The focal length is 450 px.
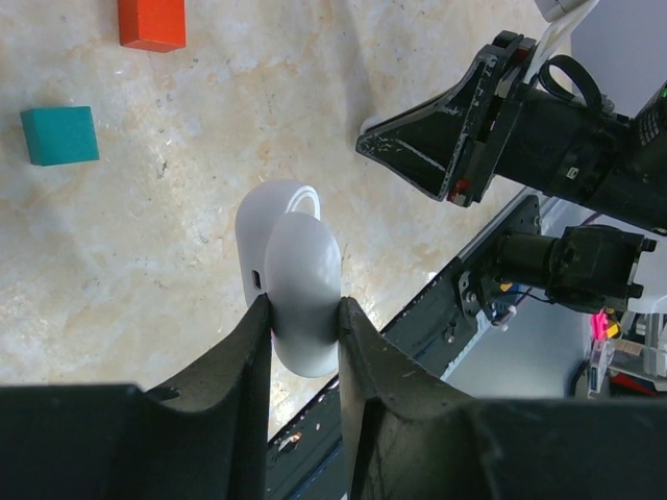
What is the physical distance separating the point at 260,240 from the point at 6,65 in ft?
0.524

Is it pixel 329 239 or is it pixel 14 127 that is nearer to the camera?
pixel 329 239

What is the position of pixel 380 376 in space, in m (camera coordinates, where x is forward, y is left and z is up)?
(0.085, -0.009, -0.024)

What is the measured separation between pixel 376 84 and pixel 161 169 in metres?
0.197

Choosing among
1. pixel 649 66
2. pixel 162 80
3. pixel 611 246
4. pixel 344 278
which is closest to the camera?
pixel 162 80

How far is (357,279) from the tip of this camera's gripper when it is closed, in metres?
0.252

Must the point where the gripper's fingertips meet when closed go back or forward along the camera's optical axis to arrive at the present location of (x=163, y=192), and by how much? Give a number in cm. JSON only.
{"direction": "forward", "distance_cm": 11.1}

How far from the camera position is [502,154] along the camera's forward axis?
11.14 inches

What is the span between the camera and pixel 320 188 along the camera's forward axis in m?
0.346

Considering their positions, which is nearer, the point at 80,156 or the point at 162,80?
the point at 80,156

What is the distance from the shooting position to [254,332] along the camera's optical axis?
0.355 ft

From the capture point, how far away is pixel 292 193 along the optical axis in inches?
5.58

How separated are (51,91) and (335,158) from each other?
0.198 metres

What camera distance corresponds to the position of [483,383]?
0.605 m

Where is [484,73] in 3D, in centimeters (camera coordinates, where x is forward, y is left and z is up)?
(26.1, -8.6, 10.1)

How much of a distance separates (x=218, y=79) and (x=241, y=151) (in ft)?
0.151

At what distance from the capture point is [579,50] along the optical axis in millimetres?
648

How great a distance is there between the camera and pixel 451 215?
0.487 meters

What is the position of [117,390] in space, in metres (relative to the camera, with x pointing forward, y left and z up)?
(0.033, 0.016, -0.011)

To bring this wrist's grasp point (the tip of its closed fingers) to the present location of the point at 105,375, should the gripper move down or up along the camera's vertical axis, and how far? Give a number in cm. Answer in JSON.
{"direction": "down", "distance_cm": 5.4}

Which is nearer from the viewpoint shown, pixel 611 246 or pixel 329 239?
pixel 329 239

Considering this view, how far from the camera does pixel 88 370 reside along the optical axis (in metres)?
0.247

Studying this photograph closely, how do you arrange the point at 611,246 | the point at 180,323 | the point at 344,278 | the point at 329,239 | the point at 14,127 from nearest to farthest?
the point at 329,239
the point at 14,127
the point at 180,323
the point at 344,278
the point at 611,246

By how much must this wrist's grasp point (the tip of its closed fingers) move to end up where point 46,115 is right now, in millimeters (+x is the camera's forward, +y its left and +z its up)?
(41, 118, 79)

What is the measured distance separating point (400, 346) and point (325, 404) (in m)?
0.105

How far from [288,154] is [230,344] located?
0.778 ft

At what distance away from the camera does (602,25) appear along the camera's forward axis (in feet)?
2.021
